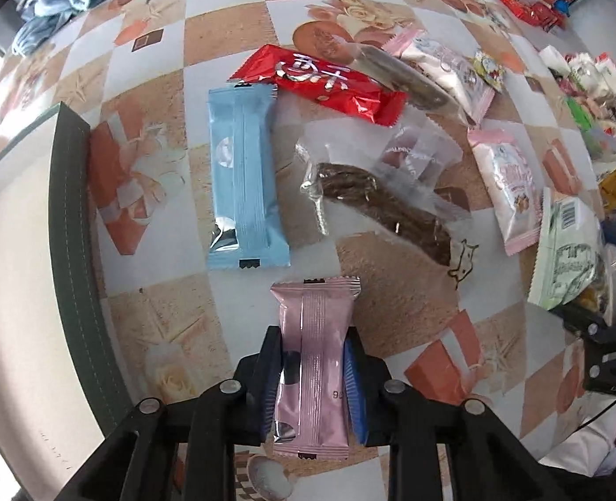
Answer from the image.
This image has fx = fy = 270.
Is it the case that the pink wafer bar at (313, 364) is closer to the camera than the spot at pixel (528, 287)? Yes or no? Yes.
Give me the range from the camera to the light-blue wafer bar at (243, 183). It's roughly 0.12 m from the lens.
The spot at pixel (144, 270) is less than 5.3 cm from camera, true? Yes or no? No.
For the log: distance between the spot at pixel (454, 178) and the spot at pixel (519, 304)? About 0.09 m apart.
